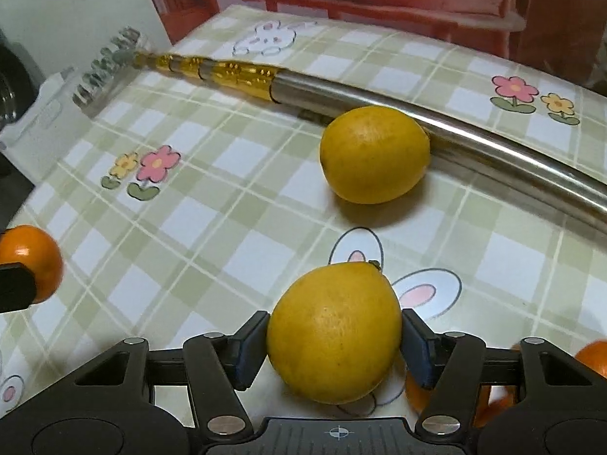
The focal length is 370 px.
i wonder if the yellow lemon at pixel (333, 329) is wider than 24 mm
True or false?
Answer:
true
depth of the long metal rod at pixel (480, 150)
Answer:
approximately 204 mm
